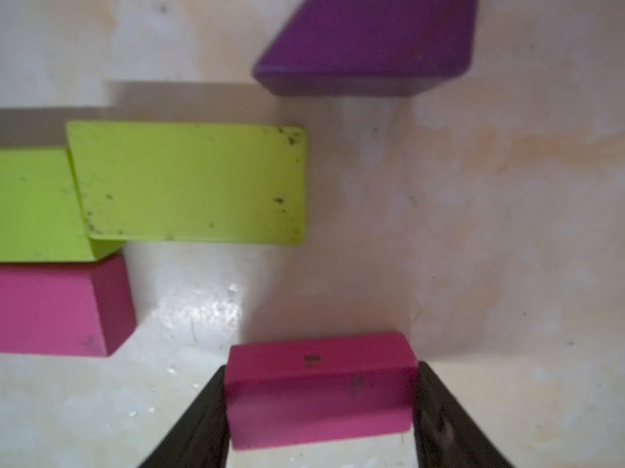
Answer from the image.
How far into the scene is the block seen at (320,389), counting from the camera (mm)? Roughly is fine. 85 mm
Work out how long the block seen at (320,389) is. In mm, please. Roughly is fine. 59 mm
